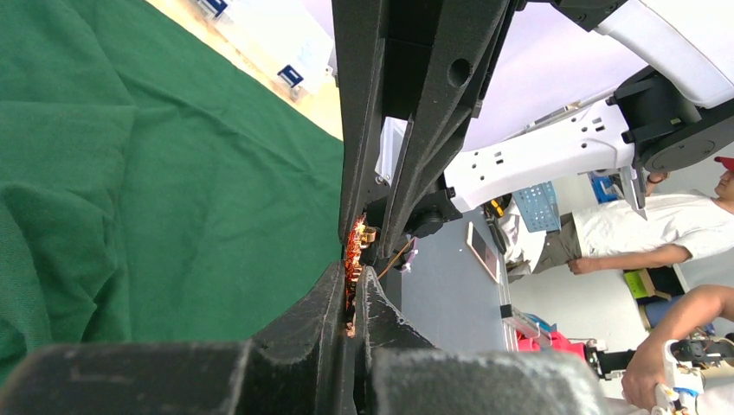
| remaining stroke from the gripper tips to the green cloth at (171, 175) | 17 centimetres |
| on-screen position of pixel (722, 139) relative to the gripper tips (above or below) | above |
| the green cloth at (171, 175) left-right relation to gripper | left |
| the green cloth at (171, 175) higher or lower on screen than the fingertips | higher |
